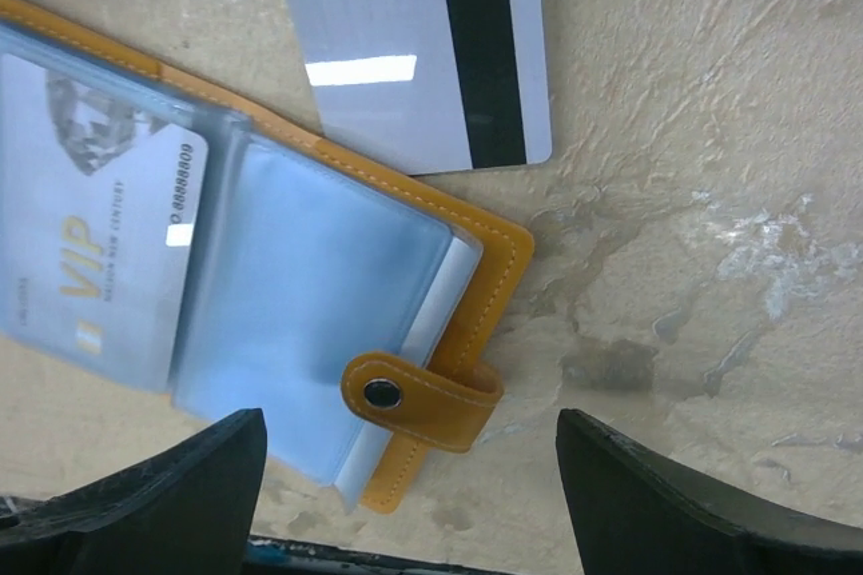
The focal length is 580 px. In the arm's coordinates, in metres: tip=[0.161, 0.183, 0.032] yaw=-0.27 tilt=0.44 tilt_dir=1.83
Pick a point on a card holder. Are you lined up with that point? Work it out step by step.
Card holder: at (361, 231)
Going straight down, the gripper lands at: (410, 427)
Error right in the image ≈ -0.014 m
Error up in the image ≈ 0.047 m
Image right, in the arm's axes = (cos(yaw), sin(yaw)) = (cos(-0.27), sin(-0.27)) = (0.964, -0.267)
Image up, in the arm's axes = (-sin(yaw), cos(yaw)) = (0.267, 0.964)
Move = error right · image right + error up · image up = -0.014 · (0.964, -0.267) + 0.047 · (0.267, 0.964) = (-0.001, 0.049) m
New position = tip + move = (0.161, 0.183) + (-0.001, 0.049) = (0.160, 0.232) m
Length of the move = √((-0.001)² + 0.049²) = 0.049 m
Lined up (within 0.02 m)? 0.049 ≥ 0.02, so no
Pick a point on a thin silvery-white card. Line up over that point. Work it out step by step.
Thin silvery-white card: at (100, 164)
Going straight down, the gripper lands at: (410, 427)
Error right in the image ≈ -0.081 m
Error up in the image ≈ 0.062 m
Image right, in the arm's axes = (cos(yaw), sin(yaw)) = (cos(-0.27), sin(-0.27)) = (0.964, -0.267)
Image up, in the arm's axes = (-sin(yaw), cos(yaw)) = (0.267, 0.964)
Move = error right · image right + error up · image up = -0.081 · (0.964, -0.267) + 0.062 · (0.267, 0.964) = (-0.062, 0.081) m
New position = tip + move = (0.161, 0.183) + (-0.062, 0.081) = (0.099, 0.264) m
Length of the move = √((-0.062)² + 0.081²) = 0.102 m
Lined up already (within 0.02 m)? 0.102 ≥ 0.02, so no
